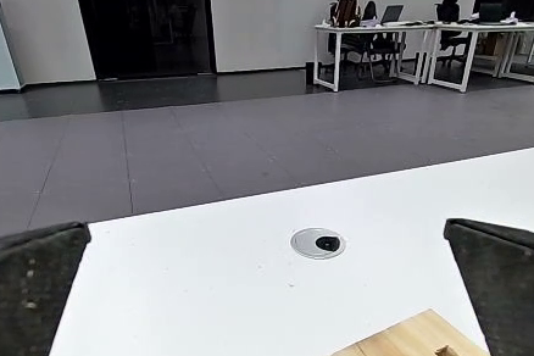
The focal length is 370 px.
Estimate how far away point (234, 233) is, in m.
0.43
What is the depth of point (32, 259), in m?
0.07
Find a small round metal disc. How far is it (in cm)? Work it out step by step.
Location: (304, 239)
Edge pixels: (290, 243), (345, 243)
Apparent size = 345 - 290 = 55 px
Real size ≈ 6.2 cm
Distance = focal length × real size / apparent size = 370 × 6.2 / 55 = 41.7 cm
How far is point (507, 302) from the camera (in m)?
0.07
